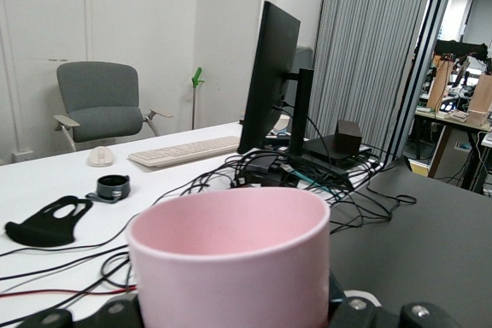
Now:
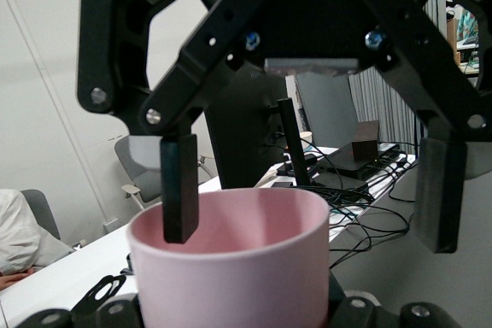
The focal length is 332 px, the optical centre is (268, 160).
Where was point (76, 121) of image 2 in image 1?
[16, 23]
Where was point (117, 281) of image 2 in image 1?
[82, 204]
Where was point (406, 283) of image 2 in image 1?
[399, 259]
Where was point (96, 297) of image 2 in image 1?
[56, 215]
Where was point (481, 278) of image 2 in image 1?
[460, 267]
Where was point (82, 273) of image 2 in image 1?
[31, 187]
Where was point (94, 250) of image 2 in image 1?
[43, 167]
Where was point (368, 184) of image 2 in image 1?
[348, 174]
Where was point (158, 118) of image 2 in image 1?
out of view
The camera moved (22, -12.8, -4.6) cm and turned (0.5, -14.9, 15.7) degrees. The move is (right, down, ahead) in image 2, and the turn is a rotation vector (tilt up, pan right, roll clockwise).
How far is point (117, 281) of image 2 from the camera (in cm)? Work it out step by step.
Same point in image 1: (82, 204)
Lens distortion: small
With the camera's turn undone = (82, 204) rotated by (-0.5, 14.9, -15.7) degrees = (199, 236)
Parallax in x = 199 - 117 = 82 px
Pixels from centre = 199 - 268 = -69 px
Depth = (focal length * move right - pixels from centre * move ahead) / parallax = (332 * 22 - (-69) * (-4.6)) / 82 = (7304 - 317.4) / 82 = 6986.6 / 82 = 85.2 cm
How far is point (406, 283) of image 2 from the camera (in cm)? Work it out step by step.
Same point in image 1: (399, 259)
Lens distortion: small
With the camera's turn undone = (399, 259) rotated by (-0.5, 14.9, -15.7) degrees = (541, 220)
Parallax in x = 541 - 406 = 135 px
Pixels from centre = 541 - 268 = 273 px
Depth = (focal length * move right - pixels from centre * move ahead) / parallax = (332 * 22 - 273 * (-4.6)) / 135 = (7304 - (-1255.8)) / 135 = 8559.8 / 135 = 63.4 cm
